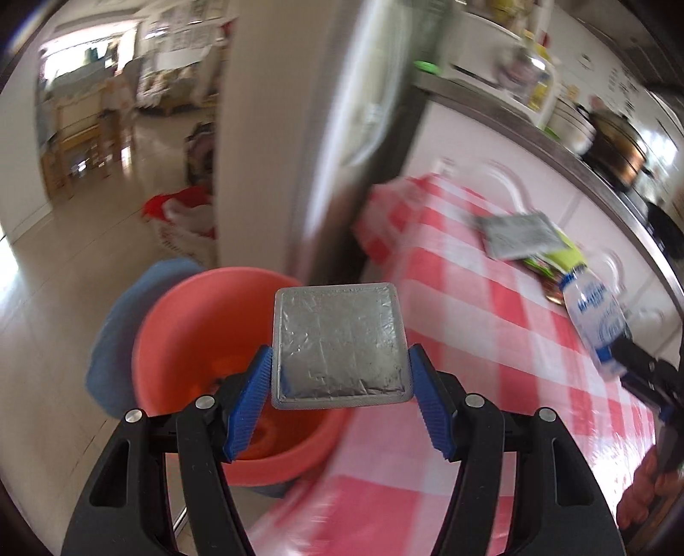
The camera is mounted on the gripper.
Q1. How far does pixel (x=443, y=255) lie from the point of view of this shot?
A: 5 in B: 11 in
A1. B

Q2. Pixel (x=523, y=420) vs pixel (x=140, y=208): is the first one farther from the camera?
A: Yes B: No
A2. B

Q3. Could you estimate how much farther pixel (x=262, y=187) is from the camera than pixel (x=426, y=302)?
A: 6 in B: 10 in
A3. A

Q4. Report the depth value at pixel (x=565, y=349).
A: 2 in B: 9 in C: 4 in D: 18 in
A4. B

